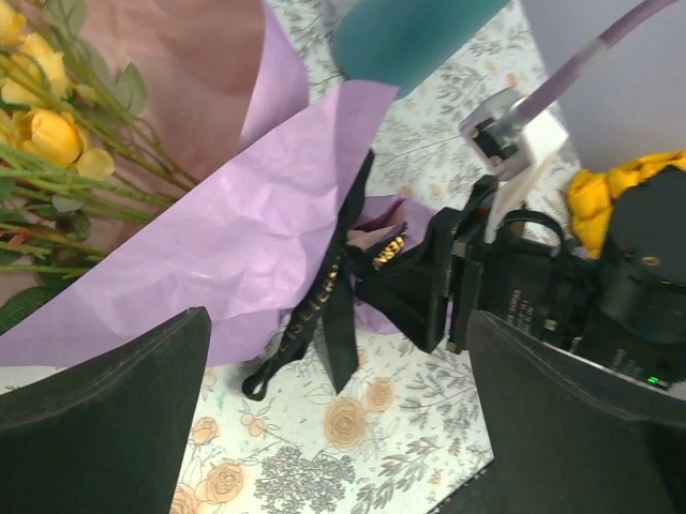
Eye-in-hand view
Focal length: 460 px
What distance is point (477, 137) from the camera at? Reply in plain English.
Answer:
Along the camera's viewing axis, point (477, 137) is 23.7 cm out.
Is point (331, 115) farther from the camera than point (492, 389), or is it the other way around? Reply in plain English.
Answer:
Of the two, point (331, 115) and point (492, 389), the farther is point (331, 115).
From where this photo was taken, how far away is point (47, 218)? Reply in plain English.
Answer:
From the lens, point (47, 218) is about 29.9 cm away.
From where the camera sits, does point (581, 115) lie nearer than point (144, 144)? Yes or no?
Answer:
no
